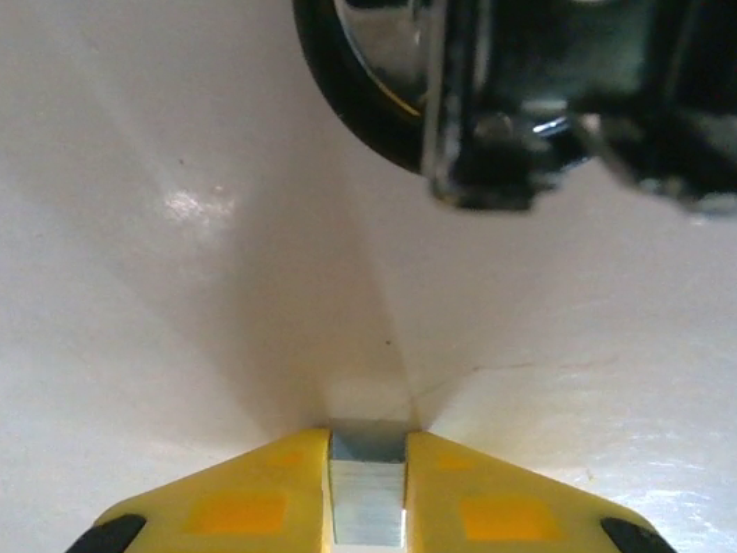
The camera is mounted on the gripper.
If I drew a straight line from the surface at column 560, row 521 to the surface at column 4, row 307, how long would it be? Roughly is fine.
About 81 millimetres.
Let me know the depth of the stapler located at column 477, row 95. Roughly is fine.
About 53 millimetres.
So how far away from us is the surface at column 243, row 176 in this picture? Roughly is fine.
About 64 millimetres.
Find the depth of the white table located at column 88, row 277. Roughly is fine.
About 75 millimetres.
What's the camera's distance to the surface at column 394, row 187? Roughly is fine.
About 64 millimetres.
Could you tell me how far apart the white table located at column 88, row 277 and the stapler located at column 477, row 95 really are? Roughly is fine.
About 57 millimetres.
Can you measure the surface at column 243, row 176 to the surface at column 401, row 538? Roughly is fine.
About 73 millimetres.
